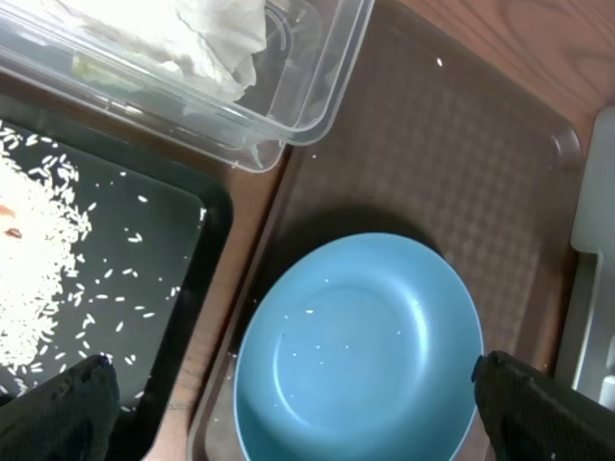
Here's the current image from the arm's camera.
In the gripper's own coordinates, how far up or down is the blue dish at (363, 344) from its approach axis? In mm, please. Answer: down 162 millimeters
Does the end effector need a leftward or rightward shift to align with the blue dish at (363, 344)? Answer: right
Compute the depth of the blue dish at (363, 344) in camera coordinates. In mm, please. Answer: 340 millimeters
